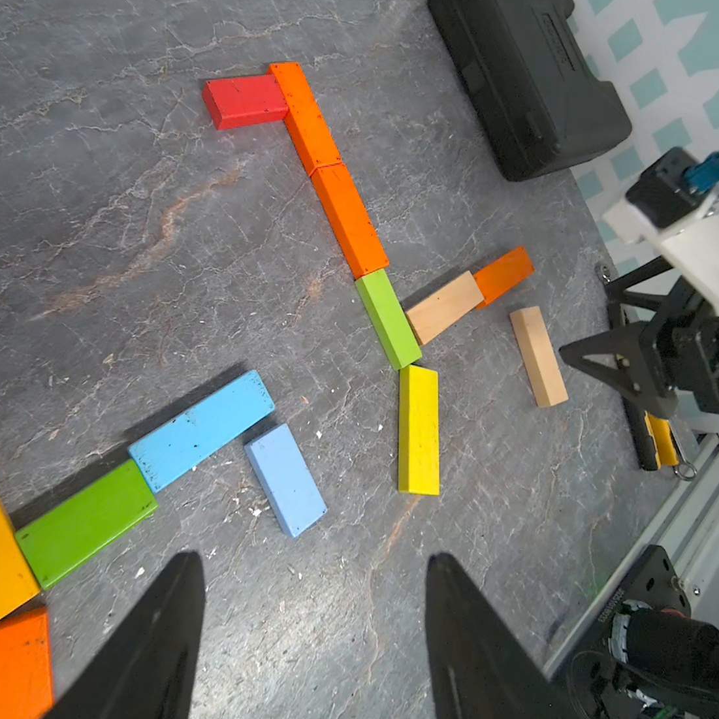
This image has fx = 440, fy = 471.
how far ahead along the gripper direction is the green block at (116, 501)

0.105 m.

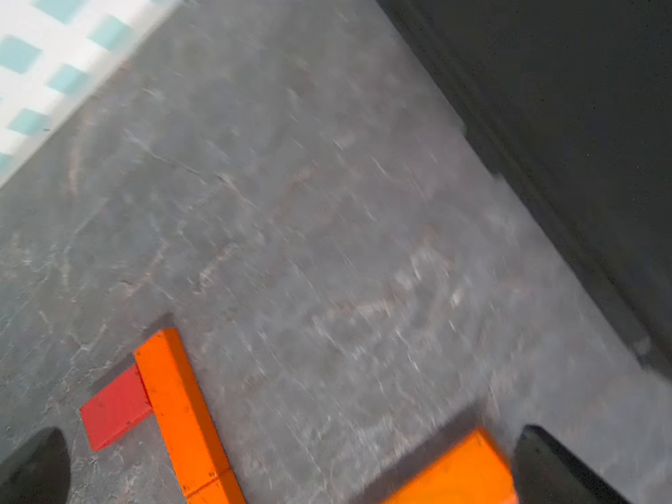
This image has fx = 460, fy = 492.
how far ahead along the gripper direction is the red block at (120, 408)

0.154 m.

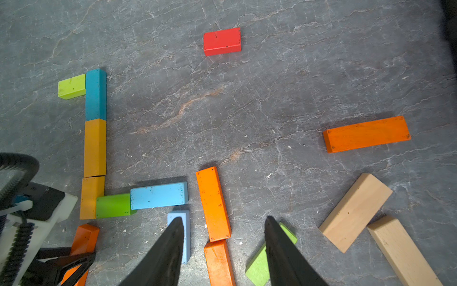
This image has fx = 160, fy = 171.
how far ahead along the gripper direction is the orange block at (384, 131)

0.121 m.

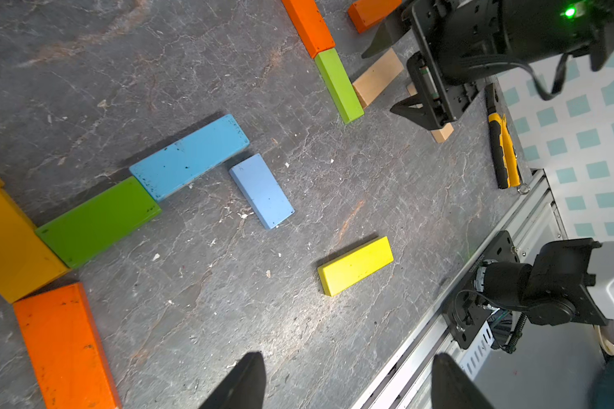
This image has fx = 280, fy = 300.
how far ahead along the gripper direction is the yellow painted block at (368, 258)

0.183 m.

